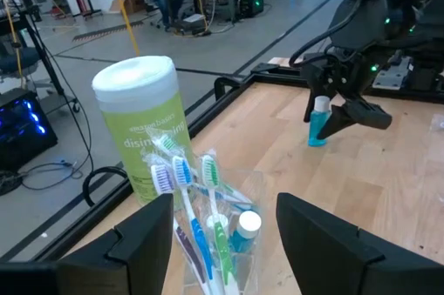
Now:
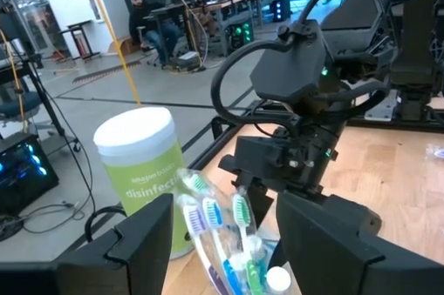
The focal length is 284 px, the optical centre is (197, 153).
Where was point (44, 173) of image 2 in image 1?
[43, 132]
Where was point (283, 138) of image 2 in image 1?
moved
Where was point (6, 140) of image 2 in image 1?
[4, 96]
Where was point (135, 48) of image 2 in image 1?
[138, 7]
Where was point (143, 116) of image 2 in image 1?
[144, 63]
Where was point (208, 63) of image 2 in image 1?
[214, 27]
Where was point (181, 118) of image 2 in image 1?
[185, 84]
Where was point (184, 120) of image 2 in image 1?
[187, 86]
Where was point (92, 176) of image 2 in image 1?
[90, 136]
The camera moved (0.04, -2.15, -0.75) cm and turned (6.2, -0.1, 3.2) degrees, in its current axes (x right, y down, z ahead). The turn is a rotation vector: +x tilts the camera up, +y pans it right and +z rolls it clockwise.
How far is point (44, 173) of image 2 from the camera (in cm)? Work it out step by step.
Same point in image 1: (43, 132)
Lens distortion: small
With the camera's turn undone = (43, 132) rotated by (-6.2, 0.1, -3.2) degrees = (44, 171)
Disparity in y = 171 - 173 = -2 px, too small to triangulate
Depth ≈ 241.8 cm
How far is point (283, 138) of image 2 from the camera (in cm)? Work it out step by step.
Same point in image 1: it moved, so can't triangulate
Depth ≈ 28.5 cm
